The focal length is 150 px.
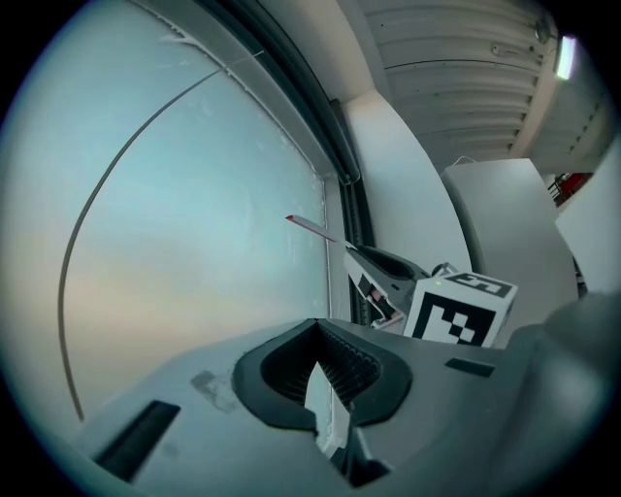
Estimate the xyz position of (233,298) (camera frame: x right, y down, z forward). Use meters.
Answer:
(-0.082, 0.052, 0.137)

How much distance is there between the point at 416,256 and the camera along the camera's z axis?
13.45 inches

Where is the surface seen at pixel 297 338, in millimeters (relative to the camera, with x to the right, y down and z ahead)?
(-9, 56, 82)

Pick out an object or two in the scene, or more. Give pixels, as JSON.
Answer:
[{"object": "blade", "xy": [311, 225]}]

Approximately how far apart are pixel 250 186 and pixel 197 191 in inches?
2.97

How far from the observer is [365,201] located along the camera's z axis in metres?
0.405

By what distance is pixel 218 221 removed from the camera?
0.447ft

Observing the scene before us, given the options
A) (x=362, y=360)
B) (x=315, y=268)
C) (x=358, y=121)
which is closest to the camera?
(x=362, y=360)

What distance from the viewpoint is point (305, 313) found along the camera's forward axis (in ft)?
0.803

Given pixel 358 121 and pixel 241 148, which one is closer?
pixel 241 148

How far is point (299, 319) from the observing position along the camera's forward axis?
0.227 m

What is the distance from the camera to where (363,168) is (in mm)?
492

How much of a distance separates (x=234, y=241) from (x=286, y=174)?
0.182 m

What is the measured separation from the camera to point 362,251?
0.217 metres

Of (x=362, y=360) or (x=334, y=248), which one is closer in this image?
(x=362, y=360)

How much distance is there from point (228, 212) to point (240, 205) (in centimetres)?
2.0

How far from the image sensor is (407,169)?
1.337 feet

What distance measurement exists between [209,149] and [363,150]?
572 mm
